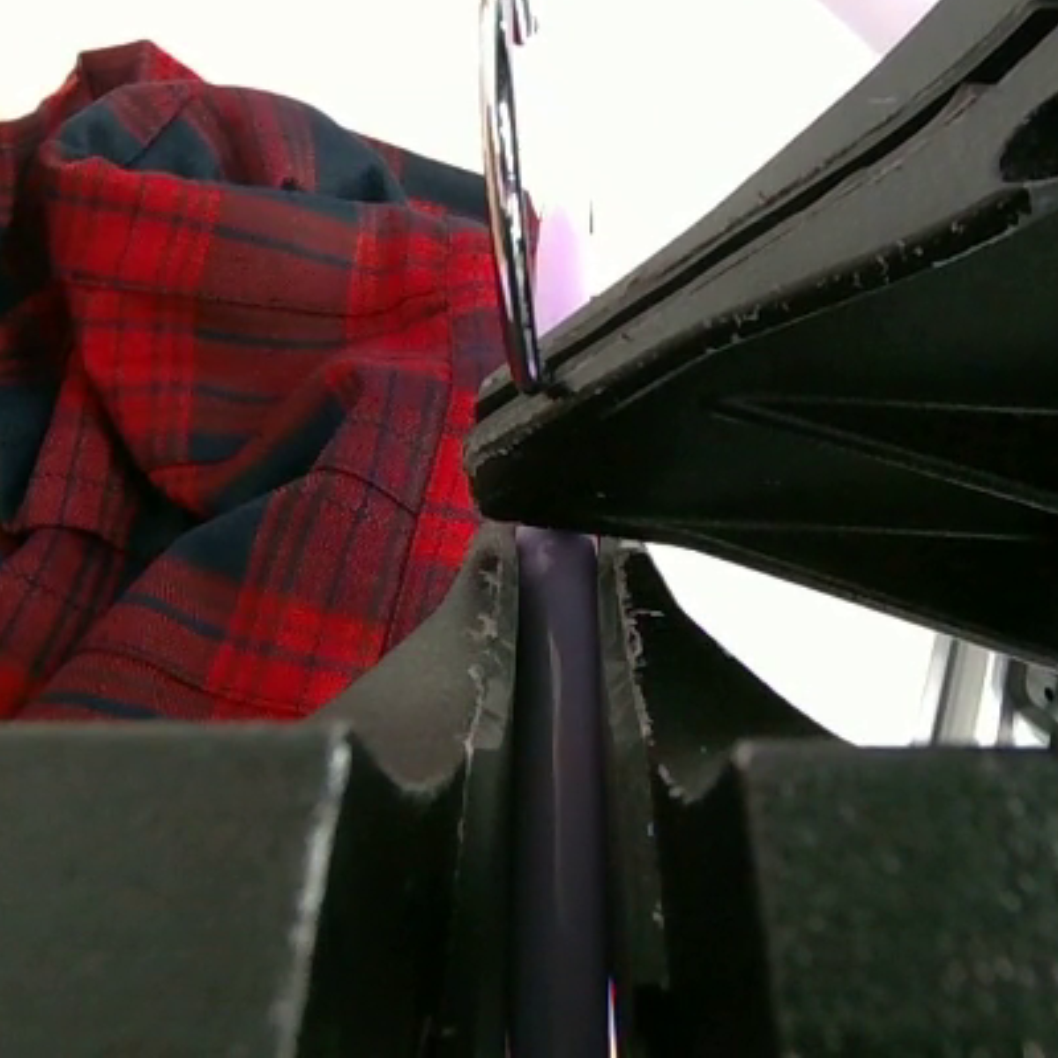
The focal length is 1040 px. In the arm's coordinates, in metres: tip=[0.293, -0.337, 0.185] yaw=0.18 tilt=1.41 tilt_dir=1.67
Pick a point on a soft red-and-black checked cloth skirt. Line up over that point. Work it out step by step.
Soft red-and-black checked cloth skirt: pixel (101, 382)
Spot straight below the gripper: (564, 554)
Offset right in the picture ≈ -0.065 m
Offset up in the picture ≈ 0.077 m
Picture right, in the arm's axes = (cos(yaw), sin(yaw)) = (cos(0.18), sin(0.18)) = (0.984, 0.179)
Picture up, in the arm's axes = (-sin(yaw), cos(yaw)) = (-0.179, 0.984)
Move = offset right × picture right + offset up × picture up = -0.065 × (0.984, 0.179) + 0.077 × (-0.179, 0.984) = (-0.078, 0.064) m
New position = tip + move = (0.293, -0.337) + (-0.078, 0.064) = (0.215, -0.273) m
Length of the move = √((-0.078)² + 0.064²) = 0.101 m
Lined up before the move (within 0.02 m)? 0.101 ≥ 0.02, so no
